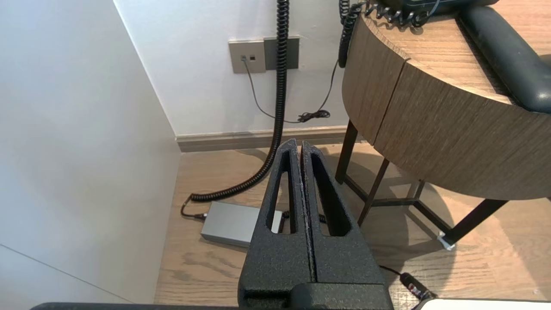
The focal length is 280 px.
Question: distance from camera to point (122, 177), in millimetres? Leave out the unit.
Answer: 591

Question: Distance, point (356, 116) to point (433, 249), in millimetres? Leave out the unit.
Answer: 583

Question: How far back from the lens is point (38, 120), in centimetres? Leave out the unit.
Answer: 37.4

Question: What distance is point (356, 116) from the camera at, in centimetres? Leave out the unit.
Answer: 43.3

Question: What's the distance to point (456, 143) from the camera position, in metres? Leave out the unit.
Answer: 0.322

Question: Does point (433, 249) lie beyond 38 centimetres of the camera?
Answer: yes

